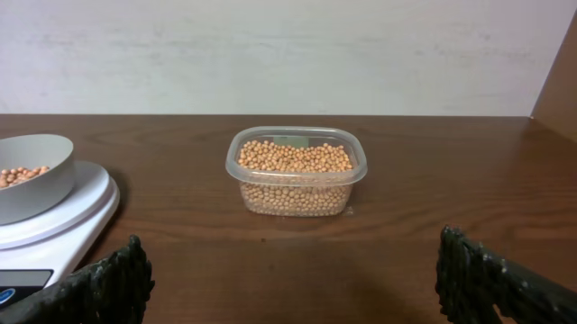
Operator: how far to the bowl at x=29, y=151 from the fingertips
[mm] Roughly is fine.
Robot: Distance from the fingertips to the bowl at x=29, y=151: 395 millimetres.
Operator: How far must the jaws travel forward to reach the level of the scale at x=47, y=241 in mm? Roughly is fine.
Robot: The forward distance from the fingertips along the tool axis to the scale is 153 millimetres.
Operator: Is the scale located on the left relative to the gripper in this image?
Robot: Yes.
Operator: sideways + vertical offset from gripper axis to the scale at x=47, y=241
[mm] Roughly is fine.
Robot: Aligning the claw with the scale at x=47, y=241 in gripper coordinates takes 236 millimetres to the left and 120 millimetres down.
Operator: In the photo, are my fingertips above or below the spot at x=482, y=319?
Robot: In the photo, the fingertips are above the spot at x=482, y=319.
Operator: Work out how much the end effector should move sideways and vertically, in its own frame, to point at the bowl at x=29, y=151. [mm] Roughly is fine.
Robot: To center the bowl at x=29, y=151 on the tool axis, the gripper moves 305 millimetres to the left and 62 millimetres down.
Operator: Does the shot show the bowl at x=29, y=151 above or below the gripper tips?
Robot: In the shot, the bowl at x=29, y=151 is above the gripper tips.
